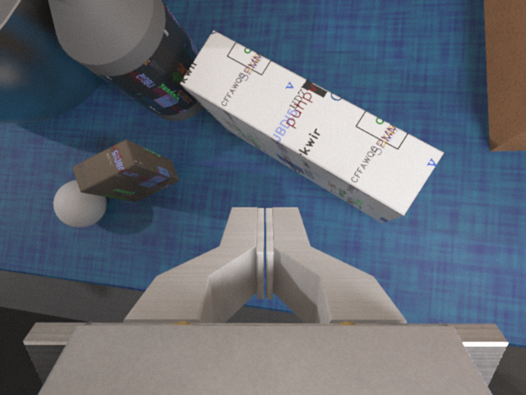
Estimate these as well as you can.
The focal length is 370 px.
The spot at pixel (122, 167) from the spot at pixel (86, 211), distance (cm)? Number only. 7
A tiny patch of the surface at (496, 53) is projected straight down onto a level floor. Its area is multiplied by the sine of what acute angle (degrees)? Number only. 0
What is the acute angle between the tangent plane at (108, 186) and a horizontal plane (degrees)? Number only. 90
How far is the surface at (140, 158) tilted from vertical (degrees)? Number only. 0
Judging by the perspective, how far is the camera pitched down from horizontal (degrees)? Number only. 77
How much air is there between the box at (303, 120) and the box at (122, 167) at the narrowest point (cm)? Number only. 6
